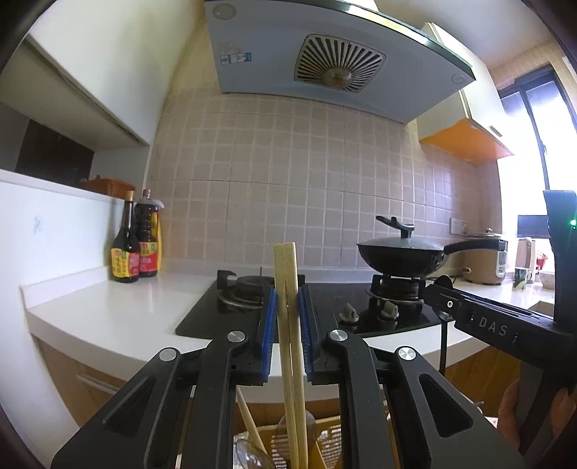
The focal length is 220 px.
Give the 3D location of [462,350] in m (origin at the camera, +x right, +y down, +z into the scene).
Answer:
(0.326, 0.208, 0.278)

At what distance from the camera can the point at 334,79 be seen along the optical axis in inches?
24.92

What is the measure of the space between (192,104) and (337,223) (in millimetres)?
802

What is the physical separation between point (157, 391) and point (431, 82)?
979mm

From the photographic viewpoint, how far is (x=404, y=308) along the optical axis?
18.86 inches

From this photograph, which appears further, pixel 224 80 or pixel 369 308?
pixel 224 80

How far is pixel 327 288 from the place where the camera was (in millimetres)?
685

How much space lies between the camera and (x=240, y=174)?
800mm

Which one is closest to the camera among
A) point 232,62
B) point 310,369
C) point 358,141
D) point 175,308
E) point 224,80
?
point 310,369

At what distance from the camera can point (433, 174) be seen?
0.926m

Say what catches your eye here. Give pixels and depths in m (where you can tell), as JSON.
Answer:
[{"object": "black hob", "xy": [358, 296], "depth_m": 0.604}, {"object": "white counter", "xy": [108, 318], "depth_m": 0.285}, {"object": "lidded wok", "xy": [401, 256], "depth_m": 0.511}, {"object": "yellow slatted basket", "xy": [325, 439]}]

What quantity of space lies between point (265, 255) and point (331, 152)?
492 mm

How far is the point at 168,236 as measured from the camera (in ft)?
2.519

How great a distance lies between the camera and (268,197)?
818mm

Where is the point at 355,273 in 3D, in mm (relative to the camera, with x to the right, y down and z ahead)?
(266, 135, 849)

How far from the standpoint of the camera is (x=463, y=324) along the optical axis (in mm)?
99

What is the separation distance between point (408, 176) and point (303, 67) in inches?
26.30
